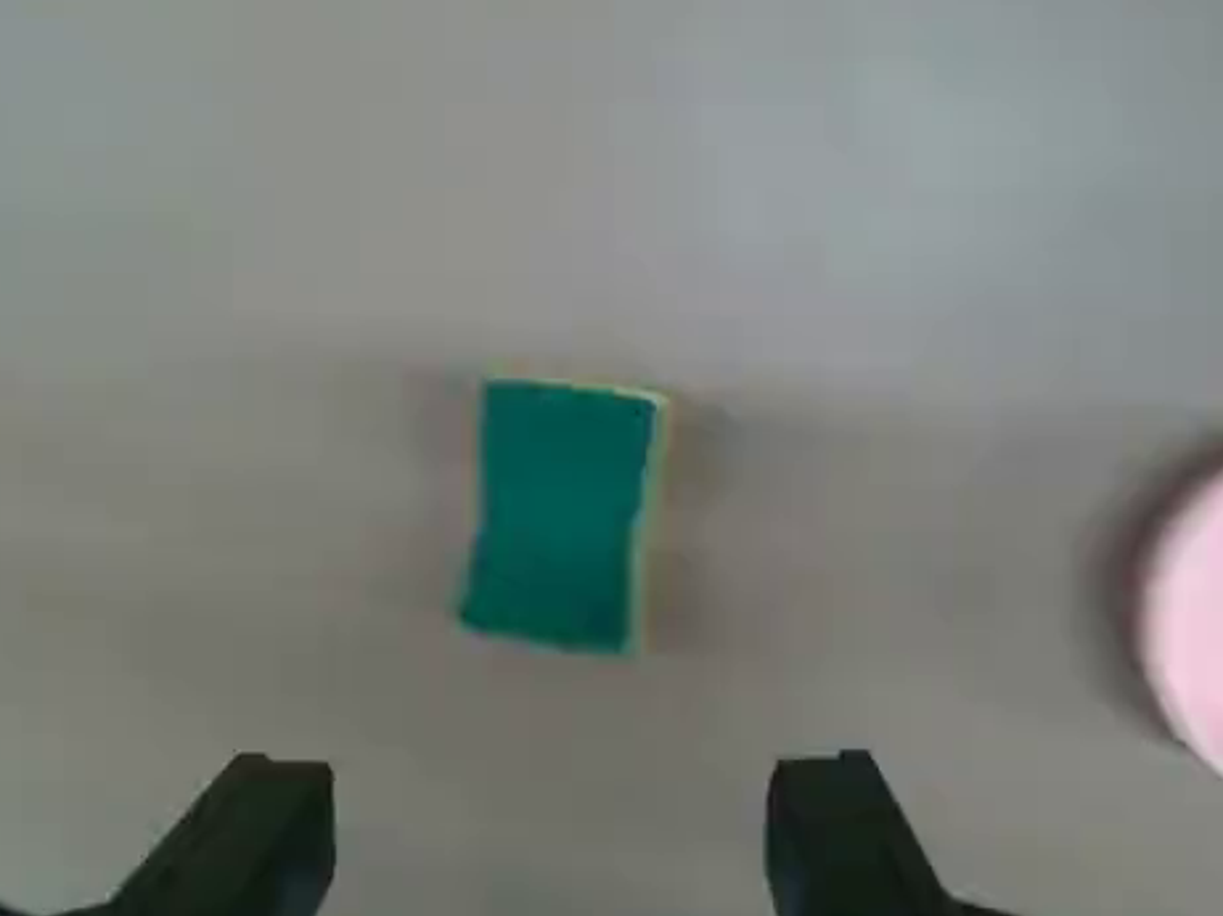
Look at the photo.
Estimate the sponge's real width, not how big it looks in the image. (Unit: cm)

6.3cm

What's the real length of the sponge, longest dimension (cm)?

10.1cm

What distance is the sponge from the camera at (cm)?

38.5cm

